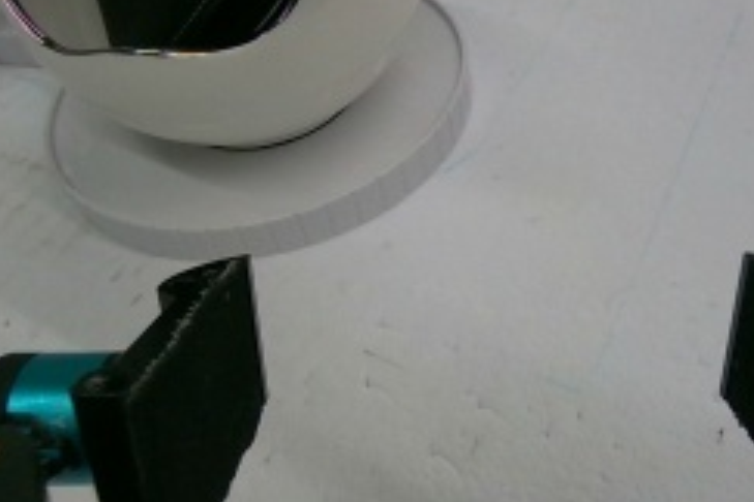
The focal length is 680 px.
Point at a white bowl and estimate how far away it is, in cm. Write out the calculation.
Pixel: (249, 94)
Opposite edges: (35, 54), (389, 54)
Apparent size = 389 - 35 = 354 px
Actual size ≈ 10.4 cm
Depth = focal length × actual size / apparent size = 680 × 10.4 / 354 = 20.0 cm
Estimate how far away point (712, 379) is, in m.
0.191
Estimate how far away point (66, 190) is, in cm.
24.0
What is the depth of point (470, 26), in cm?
30.0
